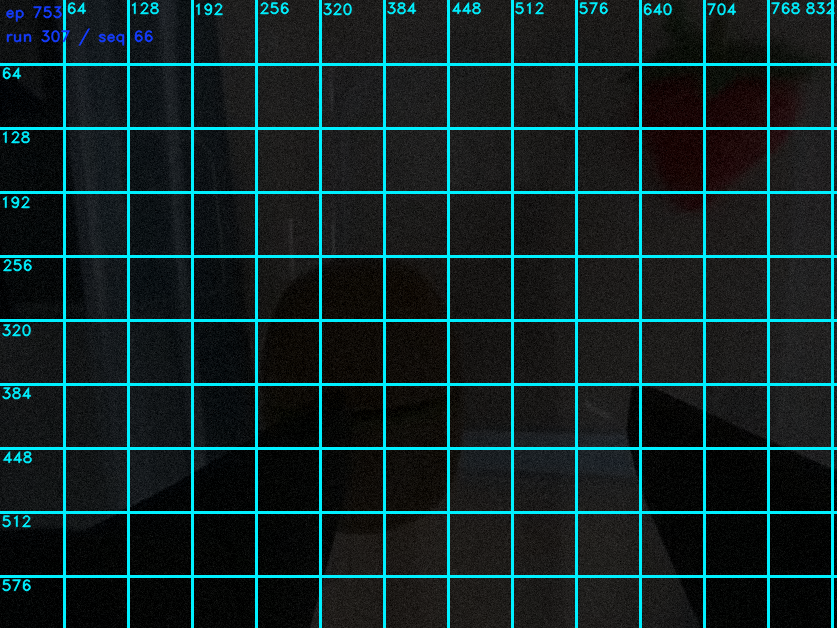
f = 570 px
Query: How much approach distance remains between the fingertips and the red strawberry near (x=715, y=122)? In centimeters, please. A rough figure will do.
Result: 3 cm
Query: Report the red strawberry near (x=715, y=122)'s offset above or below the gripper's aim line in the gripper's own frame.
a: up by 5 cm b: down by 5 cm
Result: a
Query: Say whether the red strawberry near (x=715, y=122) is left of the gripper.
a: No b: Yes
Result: a
